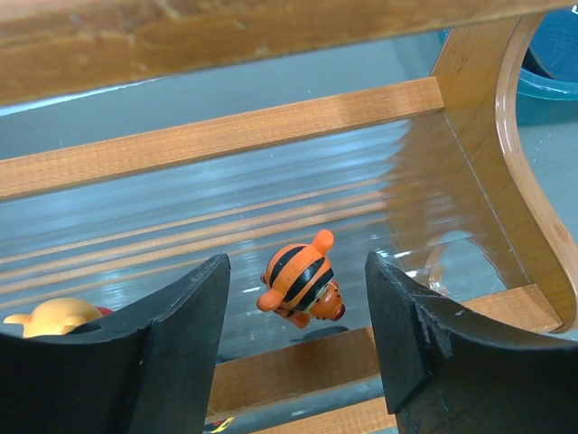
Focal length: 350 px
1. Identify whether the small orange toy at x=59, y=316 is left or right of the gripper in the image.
Left.
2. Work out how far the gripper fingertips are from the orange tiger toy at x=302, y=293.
0.033 meters.
